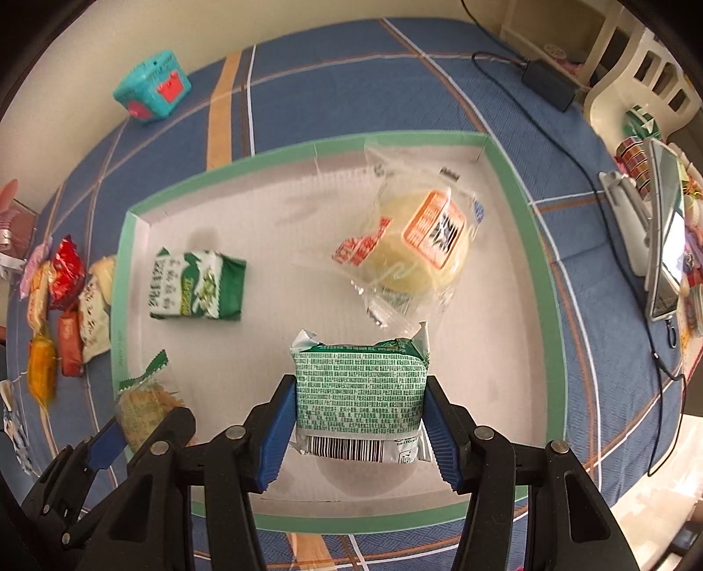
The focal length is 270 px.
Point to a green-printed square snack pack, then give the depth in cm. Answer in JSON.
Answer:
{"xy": [360, 395], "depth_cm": 10.7}

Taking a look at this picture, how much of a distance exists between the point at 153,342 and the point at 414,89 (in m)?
0.311

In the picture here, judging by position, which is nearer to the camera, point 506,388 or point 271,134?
point 506,388

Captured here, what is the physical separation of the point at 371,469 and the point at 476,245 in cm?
15.3

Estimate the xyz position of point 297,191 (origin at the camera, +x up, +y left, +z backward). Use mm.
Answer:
(82, 41, -172)

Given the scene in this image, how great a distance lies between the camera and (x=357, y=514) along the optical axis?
0.126 m

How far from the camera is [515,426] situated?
136mm

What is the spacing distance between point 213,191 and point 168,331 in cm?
10.9

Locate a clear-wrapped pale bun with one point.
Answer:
(418,250)

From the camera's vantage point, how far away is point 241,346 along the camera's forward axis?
15.7 centimetres

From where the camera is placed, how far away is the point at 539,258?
0.130 metres

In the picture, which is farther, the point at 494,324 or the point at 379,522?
the point at 494,324

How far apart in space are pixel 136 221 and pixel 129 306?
7.2cm

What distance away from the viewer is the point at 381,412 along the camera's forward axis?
0.348ft

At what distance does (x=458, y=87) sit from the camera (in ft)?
0.606

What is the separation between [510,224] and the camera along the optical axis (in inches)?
5.90

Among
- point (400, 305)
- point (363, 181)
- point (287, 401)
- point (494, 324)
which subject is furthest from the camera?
point (363, 181)

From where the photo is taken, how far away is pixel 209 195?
0.171 metres

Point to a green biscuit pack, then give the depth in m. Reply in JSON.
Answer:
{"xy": [197, 286], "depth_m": 0.137}

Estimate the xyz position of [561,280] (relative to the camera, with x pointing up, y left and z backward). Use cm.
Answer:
(2.1, -14.6, -15.1)
